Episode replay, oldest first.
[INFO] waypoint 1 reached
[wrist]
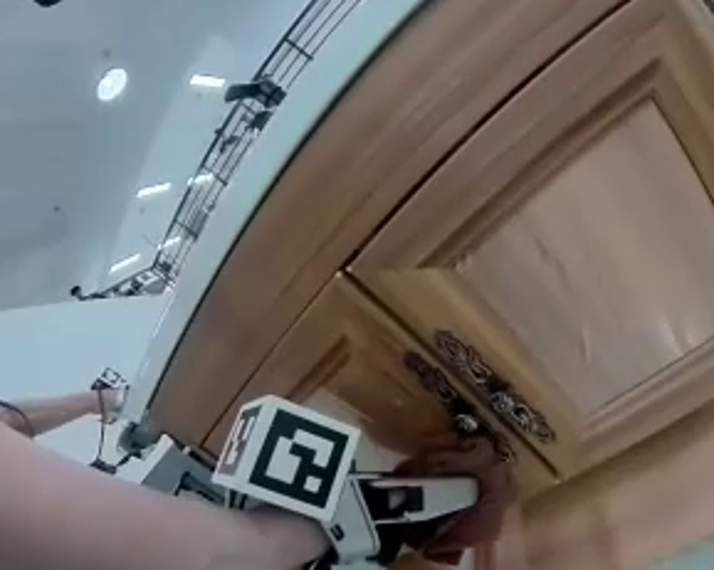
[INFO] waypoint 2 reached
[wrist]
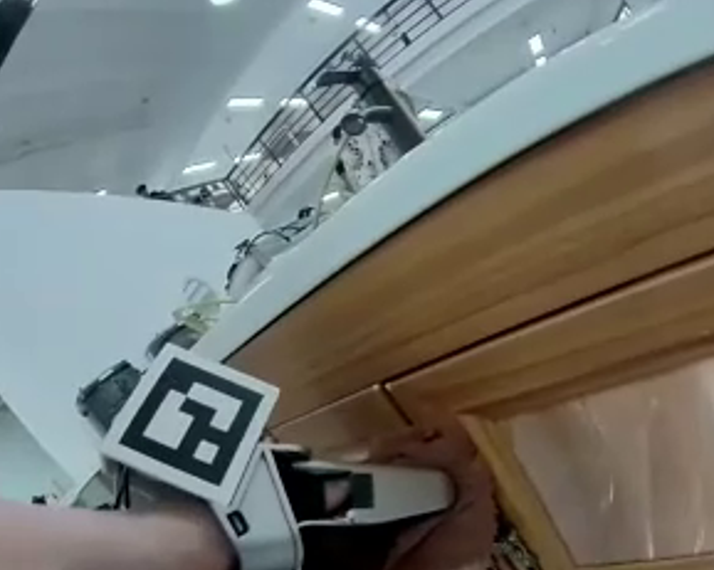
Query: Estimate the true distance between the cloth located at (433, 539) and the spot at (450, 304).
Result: 14.2 cm.
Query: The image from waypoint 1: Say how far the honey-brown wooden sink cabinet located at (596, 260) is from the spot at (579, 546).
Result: 49.2 cm.
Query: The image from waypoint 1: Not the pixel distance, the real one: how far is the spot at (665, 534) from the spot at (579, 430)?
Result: 31.5 cm.
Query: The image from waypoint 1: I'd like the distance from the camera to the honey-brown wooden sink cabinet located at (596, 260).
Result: 23.2 cm.
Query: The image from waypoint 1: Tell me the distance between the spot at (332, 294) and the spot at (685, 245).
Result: 25.4 cm.
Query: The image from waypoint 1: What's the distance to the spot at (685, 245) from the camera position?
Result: 21.0 cm.
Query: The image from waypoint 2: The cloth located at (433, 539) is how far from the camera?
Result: 18.5 cm.
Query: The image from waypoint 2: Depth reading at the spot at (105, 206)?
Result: 426.2 cm.
